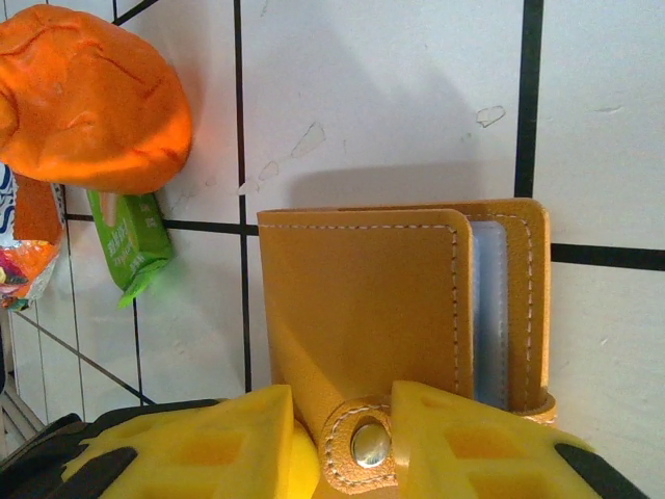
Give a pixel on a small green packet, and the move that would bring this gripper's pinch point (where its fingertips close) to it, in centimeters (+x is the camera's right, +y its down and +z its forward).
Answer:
(130, 244), offset (-9.4, -3.9, 9.3)

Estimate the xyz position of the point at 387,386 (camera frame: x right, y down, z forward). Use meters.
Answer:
(0.013, 0.030, 0.094)

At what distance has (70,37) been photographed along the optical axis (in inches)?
5.16

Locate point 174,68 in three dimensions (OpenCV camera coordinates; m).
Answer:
(-0.068, -0.080, 0.175)

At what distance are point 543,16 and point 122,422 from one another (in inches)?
6.17

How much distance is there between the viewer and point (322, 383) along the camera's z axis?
10.7 centimetres

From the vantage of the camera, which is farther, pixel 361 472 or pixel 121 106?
pixel 121 106

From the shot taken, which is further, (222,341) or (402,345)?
(222,341)

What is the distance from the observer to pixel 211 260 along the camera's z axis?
0.172m

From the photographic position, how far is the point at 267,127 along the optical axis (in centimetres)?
14.1

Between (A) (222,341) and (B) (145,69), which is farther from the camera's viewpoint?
(A) (222,341)

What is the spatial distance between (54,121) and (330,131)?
9.0 centimetres

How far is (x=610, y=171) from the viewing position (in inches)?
3.12

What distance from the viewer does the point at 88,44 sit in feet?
0.423

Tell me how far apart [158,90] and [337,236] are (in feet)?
0.304

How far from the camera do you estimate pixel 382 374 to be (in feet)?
0.310

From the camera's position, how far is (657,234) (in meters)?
0.076

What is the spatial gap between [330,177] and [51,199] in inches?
8.55
